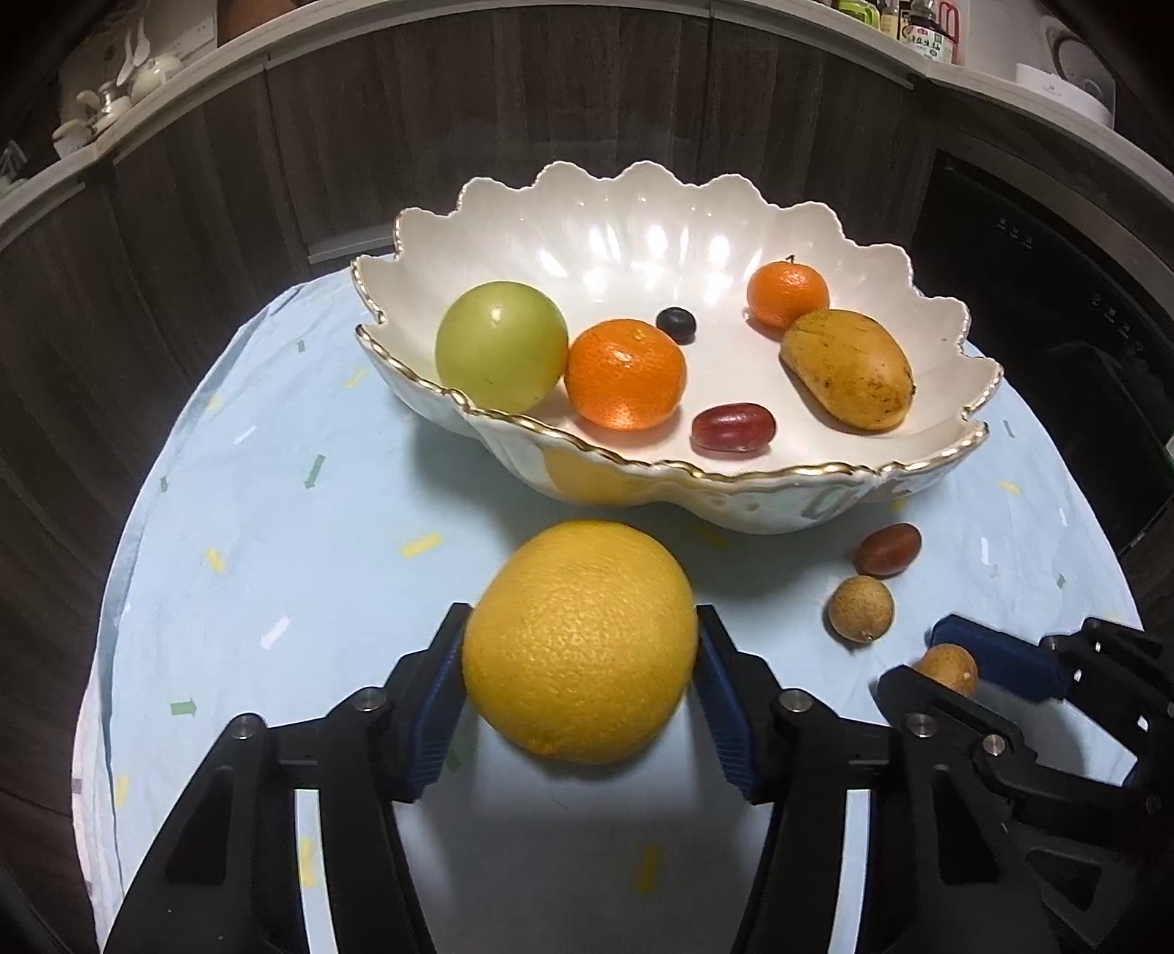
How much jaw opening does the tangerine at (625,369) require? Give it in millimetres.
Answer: 44 mm
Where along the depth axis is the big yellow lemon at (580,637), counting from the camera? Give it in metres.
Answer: 0.083 m
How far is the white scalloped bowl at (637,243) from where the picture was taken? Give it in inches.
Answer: 10.1 in
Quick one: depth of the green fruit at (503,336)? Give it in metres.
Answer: 0.135 m
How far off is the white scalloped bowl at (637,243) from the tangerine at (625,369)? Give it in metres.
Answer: 0.164 m
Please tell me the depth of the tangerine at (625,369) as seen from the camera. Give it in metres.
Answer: 0.148 m
